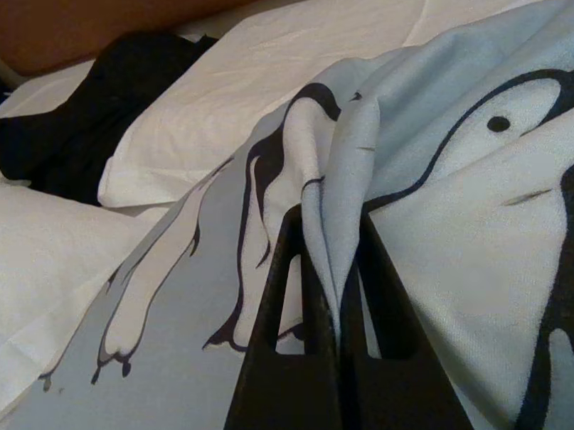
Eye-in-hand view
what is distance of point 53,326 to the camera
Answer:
That's 466 mm.
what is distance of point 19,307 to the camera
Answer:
That's 460 mm.
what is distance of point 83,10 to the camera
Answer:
That's 1055 mm.
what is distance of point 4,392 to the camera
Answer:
That's 421 mm.
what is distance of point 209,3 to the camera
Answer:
That's 915 mm.
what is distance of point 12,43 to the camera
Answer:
That's 1249 mm.
